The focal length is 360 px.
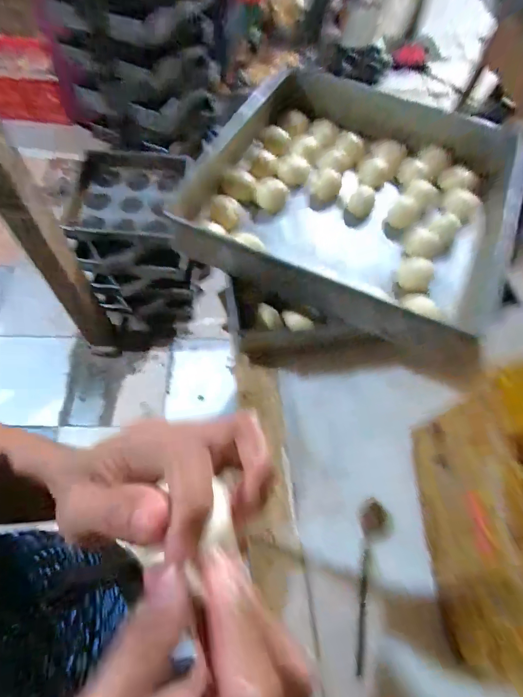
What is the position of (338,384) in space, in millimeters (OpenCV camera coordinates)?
(114, 55, 556)

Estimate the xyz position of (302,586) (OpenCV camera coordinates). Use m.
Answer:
(0.048, 0.291, 0.435)

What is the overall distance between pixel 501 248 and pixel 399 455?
1.061 feet

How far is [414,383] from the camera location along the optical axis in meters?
0.539

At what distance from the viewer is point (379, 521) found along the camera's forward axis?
1.523 feet

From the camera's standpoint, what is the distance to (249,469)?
174 millimetres

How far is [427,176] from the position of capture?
2.127ft

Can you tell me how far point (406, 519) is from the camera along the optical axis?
0.459 metres

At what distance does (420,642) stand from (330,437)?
0.249 meters

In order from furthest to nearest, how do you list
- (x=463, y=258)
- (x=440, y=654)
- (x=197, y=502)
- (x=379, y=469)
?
(x=463, y=258), (x=379, y=469), (x=440, y=654), (x=197, y=502)

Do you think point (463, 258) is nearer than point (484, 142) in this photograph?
Yes

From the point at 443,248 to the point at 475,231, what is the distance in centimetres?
4.9

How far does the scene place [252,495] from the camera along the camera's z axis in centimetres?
16.9

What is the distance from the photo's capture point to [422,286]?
1.682 ft

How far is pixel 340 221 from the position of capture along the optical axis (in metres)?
0.587

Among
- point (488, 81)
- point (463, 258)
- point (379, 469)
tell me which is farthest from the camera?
point (488, 81)

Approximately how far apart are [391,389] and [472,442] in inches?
5.85

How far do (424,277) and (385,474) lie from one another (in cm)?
27.3

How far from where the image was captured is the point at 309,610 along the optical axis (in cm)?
42.4

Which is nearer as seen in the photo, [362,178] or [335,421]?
[335,421]

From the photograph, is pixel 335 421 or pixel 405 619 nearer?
pixel 405 619

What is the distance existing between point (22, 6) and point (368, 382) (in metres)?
0.514

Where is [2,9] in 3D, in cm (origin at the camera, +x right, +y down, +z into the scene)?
(-13.5, -17.6, 18.9)
